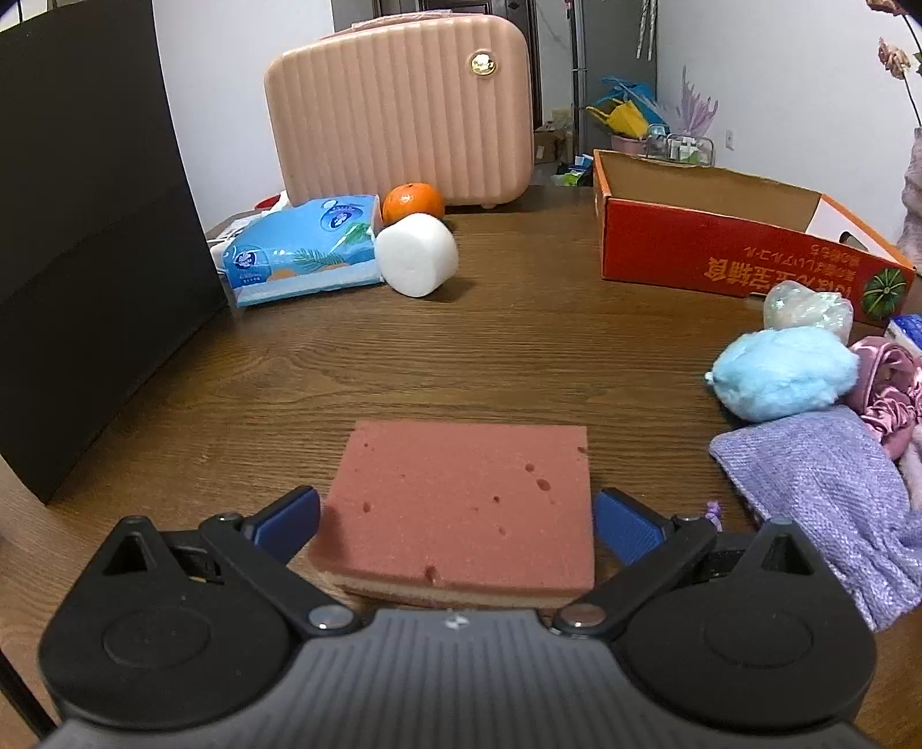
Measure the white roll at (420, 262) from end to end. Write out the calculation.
Physical span ≈ 5.7 cm
Opposite edges: (399, 221), (435, 289)
Apparent span = √((435 − 399)² + (289 − 221)²) = 77 px
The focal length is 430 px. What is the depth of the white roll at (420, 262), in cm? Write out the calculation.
Distance = focal length × physical span / apparent span = 430 × 5.7 / 77 = 31.8 cm
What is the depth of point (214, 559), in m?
0.079
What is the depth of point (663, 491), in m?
0.179
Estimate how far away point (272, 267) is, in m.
0.319
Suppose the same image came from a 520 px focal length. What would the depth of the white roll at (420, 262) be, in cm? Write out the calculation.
Distance = focal length × physical span / apparent span = 520 × 5.7 / 77 = 38.5 cm
